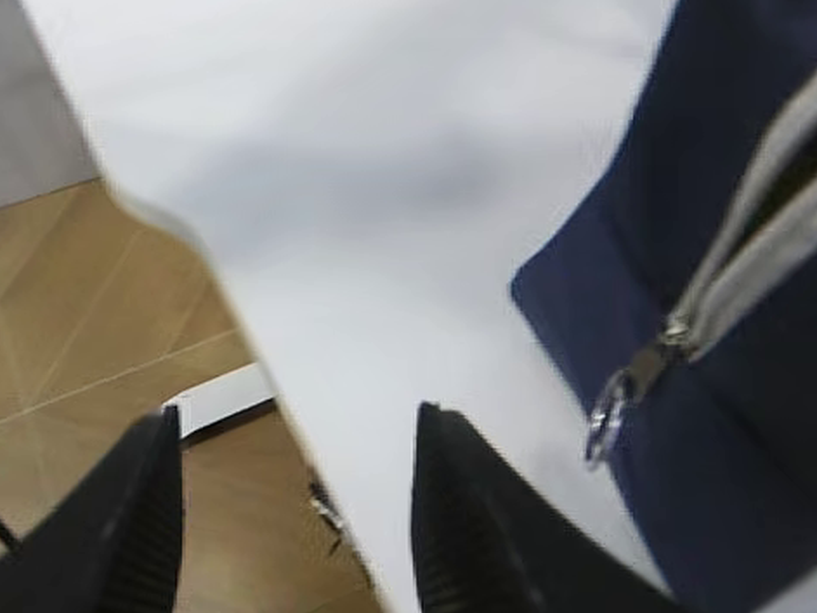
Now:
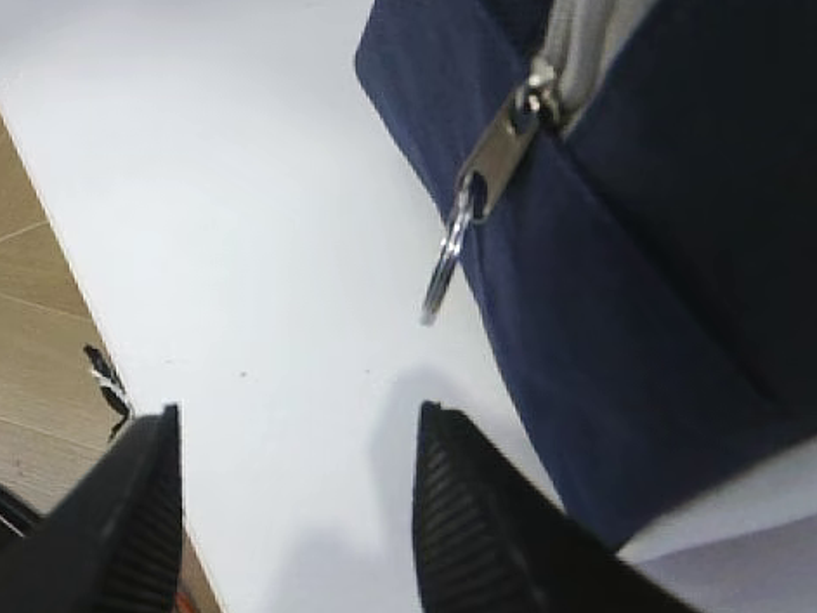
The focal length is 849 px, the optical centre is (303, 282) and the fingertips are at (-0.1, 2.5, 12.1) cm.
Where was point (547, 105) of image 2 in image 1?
[680, 343]
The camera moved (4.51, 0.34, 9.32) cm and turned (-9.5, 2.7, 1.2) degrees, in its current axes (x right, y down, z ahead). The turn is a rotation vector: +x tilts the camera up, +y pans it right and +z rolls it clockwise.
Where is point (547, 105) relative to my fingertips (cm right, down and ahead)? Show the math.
Match in image 1: (680, 343)
Lens distortion: small
Without the rotation = (680, 343) rotated by (9.5, -2.7, -1.2) degrees = (634, 195)
Shift in y = 195 − 105 = 90 px
Pixels from centre = 195 − 282 = -87 px
Depth = (focal length × move down − pixels from centre × move ahead) ÷ shift = (849 × 0.34 − (-87) × 9.32) ÷ 90 = (288.66 − (-810.84)) ÷ 90 = 1099.5 ÷ 90 = 12.2 cm
Right of the camera = (x − centre x) × depth ÷ focal length = (547 − 303) × 12.2 ÷ 849 = 3.5 cm
Down from the camera = (y − centre y) × depth ÷ focal length = (105 − 282) × 12.2 ÷ 849 = -2.5 cm
Offset = (right, down, depth) − fingertips = (3.5, -2.5, 12.2) − (-0.1, 2.5, 12.1) = (3.6, -5.0, 0.1) cm
Between the fingers? no
